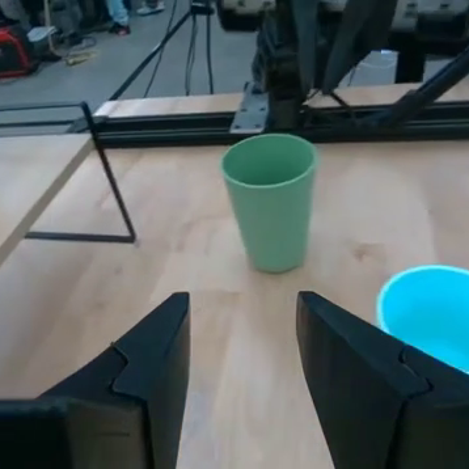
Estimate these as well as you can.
Q: If a gradient fades the image to black at its bottom edge, which of the cyan mug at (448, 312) or the green cup would be dimmed more?
A: The cyan mug
Q: To get the cyan mug out of the picture by the longest sideways route, do I slide it left or right?
A: Left
Q: Which way should the cyan mug slide to reach the farther side edge of the photo, right or left?
A: Left
Q: If you read the image row by row starting at the top edge, which of the cyan mug or the green cup comes up first?
A: The green cup
